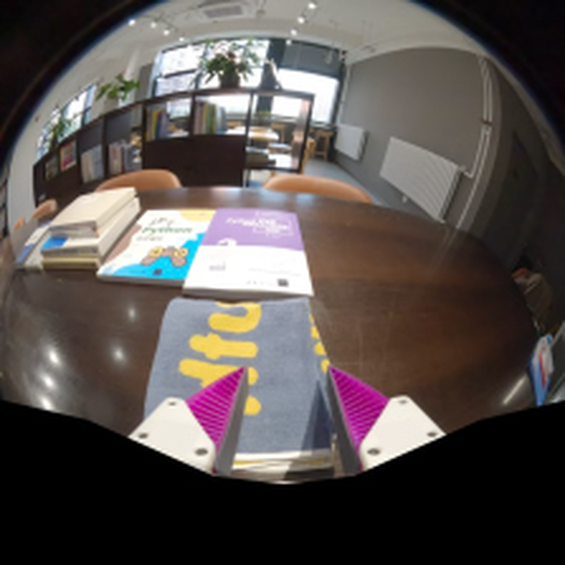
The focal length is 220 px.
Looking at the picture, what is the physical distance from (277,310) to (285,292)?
6.7 cm

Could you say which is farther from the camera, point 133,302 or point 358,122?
point 358,122

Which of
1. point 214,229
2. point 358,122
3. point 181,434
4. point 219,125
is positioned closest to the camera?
point 181,434

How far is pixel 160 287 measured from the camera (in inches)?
11.94

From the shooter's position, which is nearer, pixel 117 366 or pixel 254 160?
pixel 117 366

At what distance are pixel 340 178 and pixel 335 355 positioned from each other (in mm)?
4319

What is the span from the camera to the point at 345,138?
396.6 centimetres

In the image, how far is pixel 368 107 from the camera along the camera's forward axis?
2924mm

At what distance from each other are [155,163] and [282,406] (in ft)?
5.231

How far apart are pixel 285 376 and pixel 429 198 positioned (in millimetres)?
2607

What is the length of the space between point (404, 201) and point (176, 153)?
2.743 meters

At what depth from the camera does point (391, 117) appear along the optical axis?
2395 mm

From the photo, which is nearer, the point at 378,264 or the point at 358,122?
the point at 378,264

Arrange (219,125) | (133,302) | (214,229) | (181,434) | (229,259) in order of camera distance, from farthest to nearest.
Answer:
(219,125) > (214,229) > (229,259) > (133,302) > (181,434)

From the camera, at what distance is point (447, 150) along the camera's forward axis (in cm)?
154.5

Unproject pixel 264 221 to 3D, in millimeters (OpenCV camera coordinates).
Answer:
(-37, -128, 453)

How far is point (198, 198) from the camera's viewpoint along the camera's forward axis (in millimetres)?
548

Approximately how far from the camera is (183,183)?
1291 millimetres

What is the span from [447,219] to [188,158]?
7.963ft

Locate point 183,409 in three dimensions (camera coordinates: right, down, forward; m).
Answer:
(-0.048, 0.062, 0.087)

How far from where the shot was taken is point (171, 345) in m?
0.199

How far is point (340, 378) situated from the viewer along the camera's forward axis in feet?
0.433

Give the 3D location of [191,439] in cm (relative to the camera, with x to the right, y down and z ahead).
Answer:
(-3.7, 6.3, 6.6)
